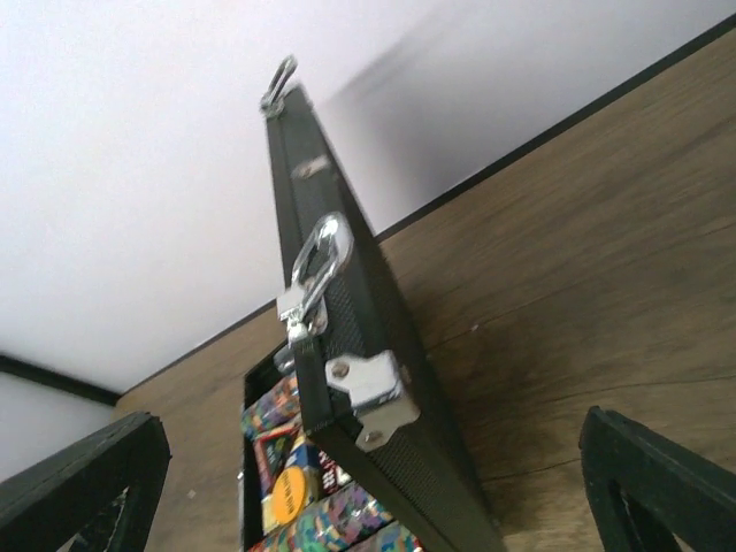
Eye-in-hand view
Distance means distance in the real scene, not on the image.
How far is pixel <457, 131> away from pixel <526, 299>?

203 mm

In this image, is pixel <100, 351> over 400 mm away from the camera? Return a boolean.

True

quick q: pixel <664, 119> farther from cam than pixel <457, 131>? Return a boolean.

False

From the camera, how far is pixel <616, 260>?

328 mm

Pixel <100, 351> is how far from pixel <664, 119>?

909 mm

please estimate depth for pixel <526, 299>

365 mm

